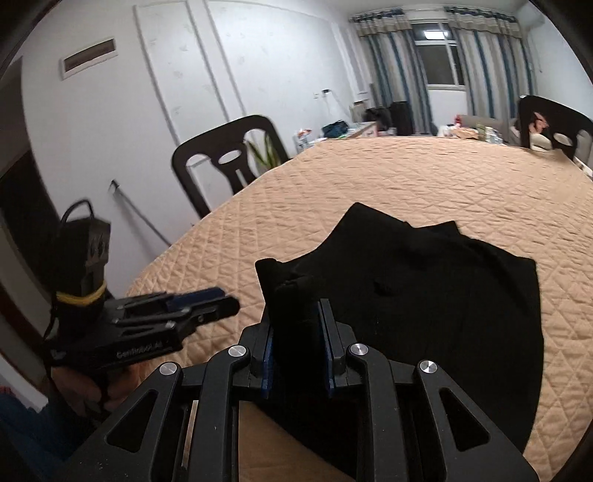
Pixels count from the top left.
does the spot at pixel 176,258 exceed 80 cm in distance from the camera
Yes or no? no
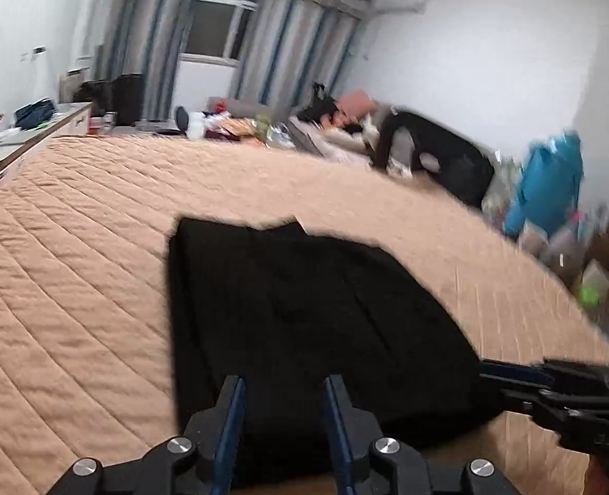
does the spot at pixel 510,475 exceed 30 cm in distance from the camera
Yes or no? no
